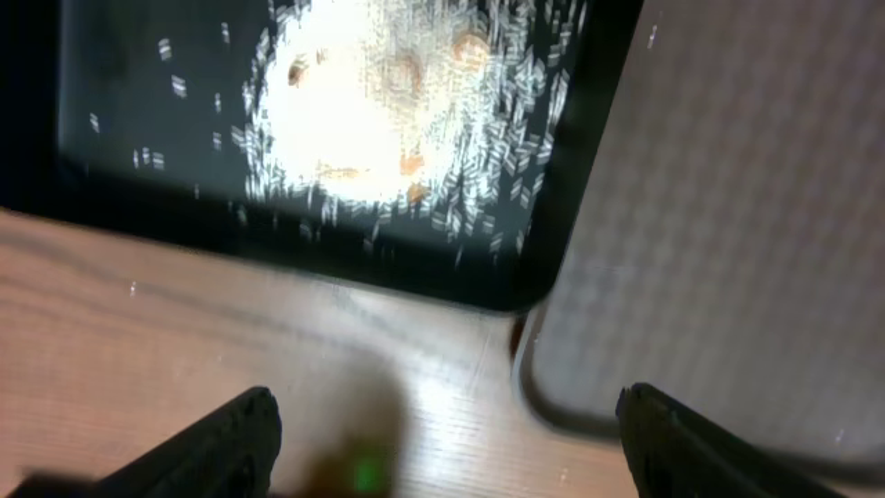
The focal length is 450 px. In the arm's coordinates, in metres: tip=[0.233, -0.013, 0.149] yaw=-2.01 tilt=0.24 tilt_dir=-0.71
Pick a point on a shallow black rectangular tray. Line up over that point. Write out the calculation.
Shallow black rectangular tray: pixel (50, 186)
Spot straight below the gripper: (426, 245)
Offset right in the image ≈ -0.189 m
Offset up in the image ≈ 0.034 m
Image right, in the arm's axes = (cos(yaw), sin(yaw)) = (cos(-2.01), sin(-2.01)) = (-0.425, -0.905)
Image up, in the arm's axes = (-sin(yaw), cos(yaw)) = (0.905, -0.425)
Move = offset right * image right + offset up * image up = -0.189 * (-0.425, -0.905) + 0.034 * (0.905, -0.425) = (0.111, 0.157) m
Target = tip + move = (0.233, -0.013) + (0.111, 0.157) = (0.344, 0.144) m
Length of the move = sqrt(0.111^2 + 0.157^2) = 0.192 m
Lined up already (within 0.02 m)? 0.192 >= 0.02, so no
